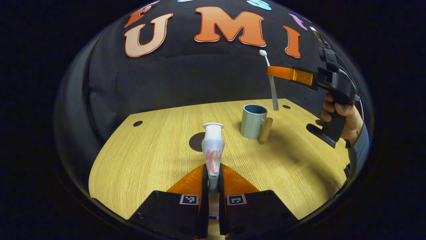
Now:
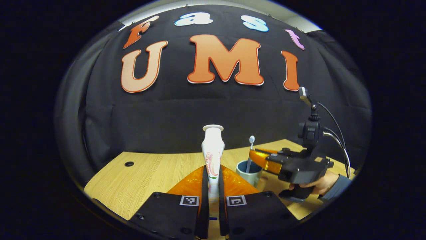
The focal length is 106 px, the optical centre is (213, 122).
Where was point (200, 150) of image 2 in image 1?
[206, 103]
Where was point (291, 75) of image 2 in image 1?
[292, 44]
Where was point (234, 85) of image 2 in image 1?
[238, 44]
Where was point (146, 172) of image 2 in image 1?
[157, 126]
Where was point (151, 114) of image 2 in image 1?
[159, 71]
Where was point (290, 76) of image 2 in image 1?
[292, 45]
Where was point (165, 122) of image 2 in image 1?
[172, 77]
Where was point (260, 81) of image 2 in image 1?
[263, 44]
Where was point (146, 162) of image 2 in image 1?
[156, 118]
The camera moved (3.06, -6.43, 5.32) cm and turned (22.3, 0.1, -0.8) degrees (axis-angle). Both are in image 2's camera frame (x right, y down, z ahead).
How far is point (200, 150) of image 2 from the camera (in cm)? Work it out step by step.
In image 1: (206, 103)
Lens distortion: too large to triangulate
Depth ≈ 57.2 cm
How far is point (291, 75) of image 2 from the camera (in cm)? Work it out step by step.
In image 1: (292, 44)
Lens distortion: too large to triangulate
Depth ≈ 50.2 cm
